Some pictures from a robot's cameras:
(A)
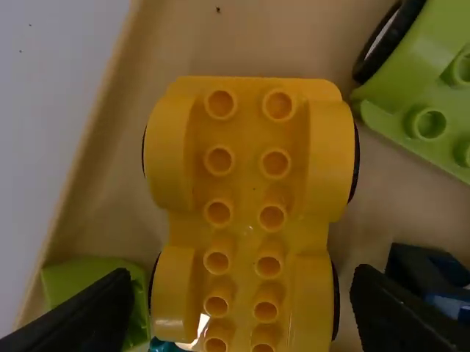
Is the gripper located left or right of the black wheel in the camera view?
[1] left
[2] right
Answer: 1
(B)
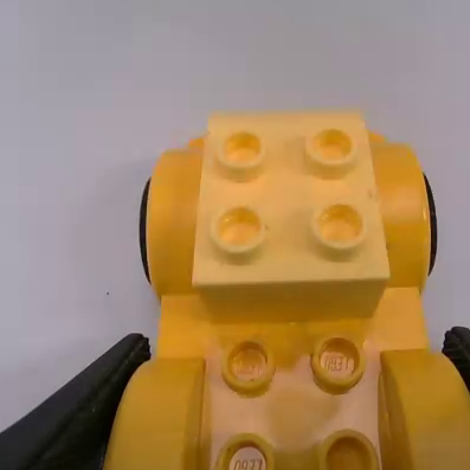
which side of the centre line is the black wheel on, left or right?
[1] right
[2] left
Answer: 2
